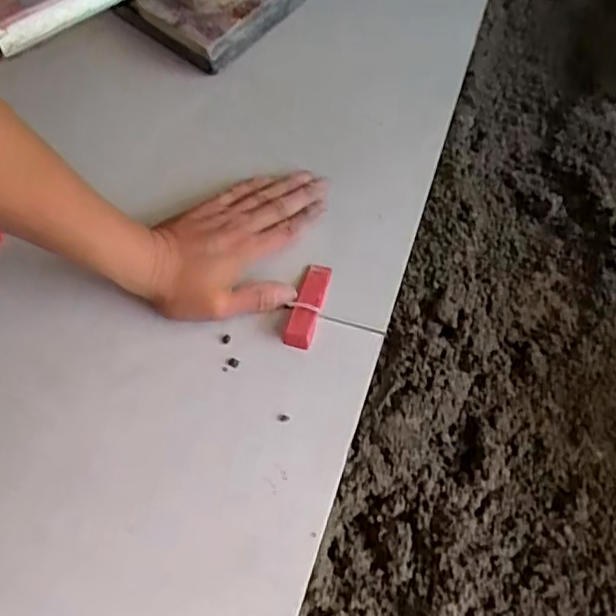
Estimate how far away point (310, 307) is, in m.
0.496
